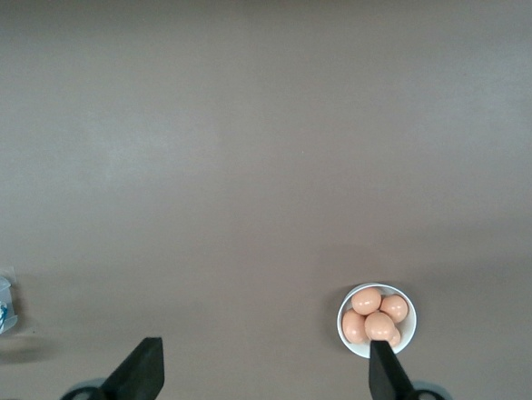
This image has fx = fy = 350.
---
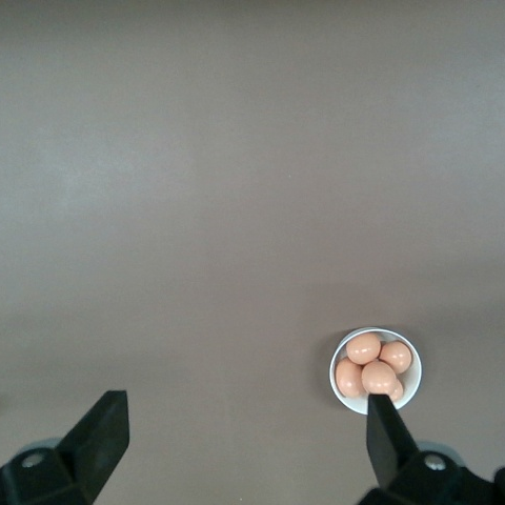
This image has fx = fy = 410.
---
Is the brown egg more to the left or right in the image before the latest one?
right
